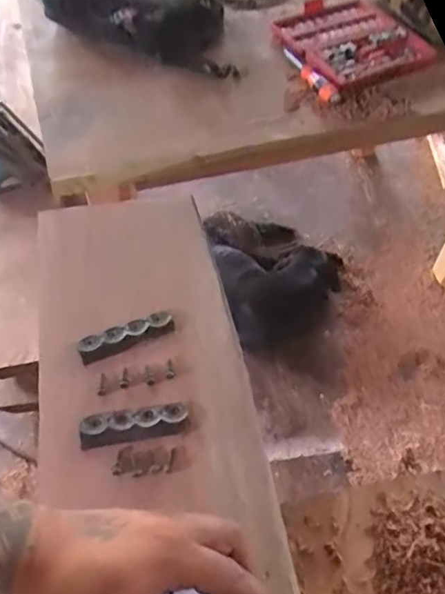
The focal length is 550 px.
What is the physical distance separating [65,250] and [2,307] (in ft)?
2.697

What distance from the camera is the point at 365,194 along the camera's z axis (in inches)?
87.32

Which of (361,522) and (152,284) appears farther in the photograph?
(152,284)

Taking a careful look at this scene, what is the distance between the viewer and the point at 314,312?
1689 millimetres

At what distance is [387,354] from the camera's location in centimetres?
167.0

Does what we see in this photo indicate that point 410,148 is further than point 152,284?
Yes

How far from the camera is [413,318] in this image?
174.8cm

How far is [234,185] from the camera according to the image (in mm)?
2136

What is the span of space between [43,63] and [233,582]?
1.116m

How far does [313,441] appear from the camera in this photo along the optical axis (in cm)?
149.9

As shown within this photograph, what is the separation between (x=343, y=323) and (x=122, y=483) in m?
1.303

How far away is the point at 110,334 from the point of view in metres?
0.608

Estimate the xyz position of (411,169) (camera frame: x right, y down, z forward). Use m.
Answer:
(0.775, -0.523, 2.247)

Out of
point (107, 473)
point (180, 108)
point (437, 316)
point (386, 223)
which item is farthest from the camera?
point (386, 223)

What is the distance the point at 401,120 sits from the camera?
1.065m

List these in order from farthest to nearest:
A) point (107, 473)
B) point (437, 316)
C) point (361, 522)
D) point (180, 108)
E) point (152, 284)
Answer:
1. point (437, 316)
2. point (180, 108)
3. point (152, 284)
4. point (361, 522)
5. point (107, 473)

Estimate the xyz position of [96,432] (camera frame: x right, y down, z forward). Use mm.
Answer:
(-126, 136, 548)

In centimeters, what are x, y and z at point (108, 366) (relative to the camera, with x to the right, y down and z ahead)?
(-12.3, 7.5, 59.0)

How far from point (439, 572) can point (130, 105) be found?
3.086 feet

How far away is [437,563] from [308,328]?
113.3cm

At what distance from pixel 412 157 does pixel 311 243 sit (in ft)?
2.238

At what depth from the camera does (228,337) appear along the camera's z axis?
0.618m

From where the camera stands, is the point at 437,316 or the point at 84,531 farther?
the point at 437,316
